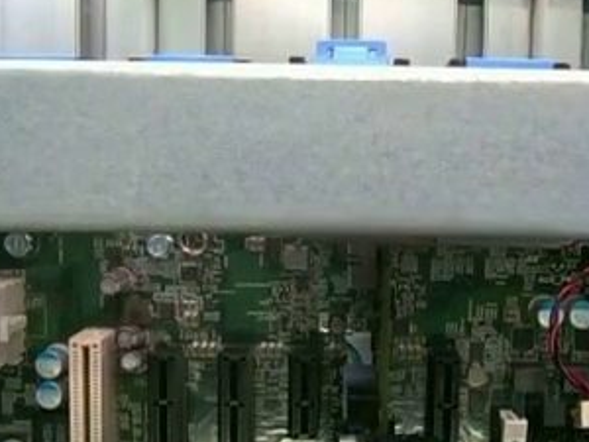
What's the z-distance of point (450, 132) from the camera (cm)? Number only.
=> 7.6
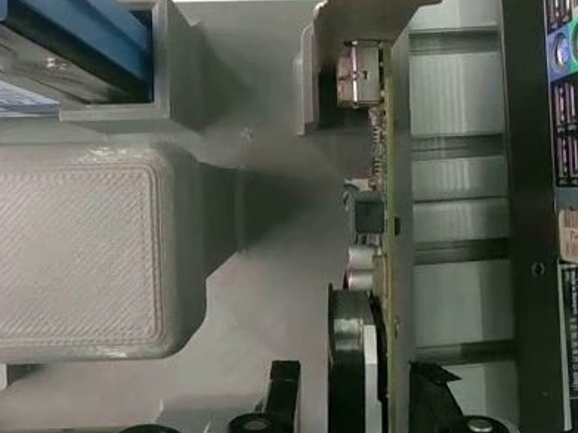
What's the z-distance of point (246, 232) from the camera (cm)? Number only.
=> 21.7
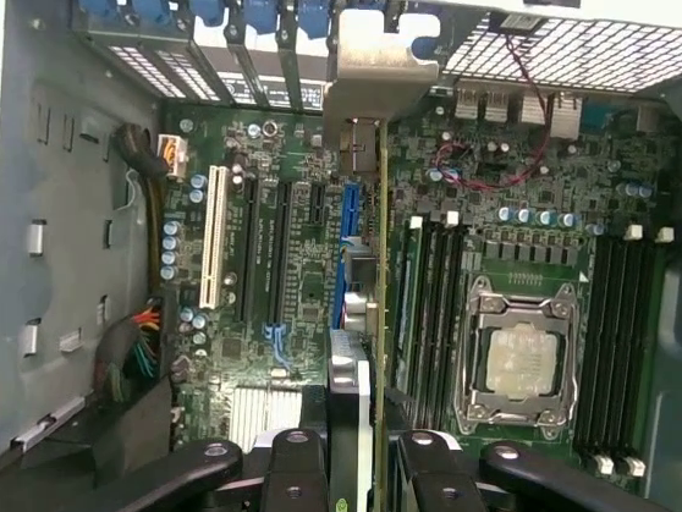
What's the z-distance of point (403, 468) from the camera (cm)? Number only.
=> 9.8
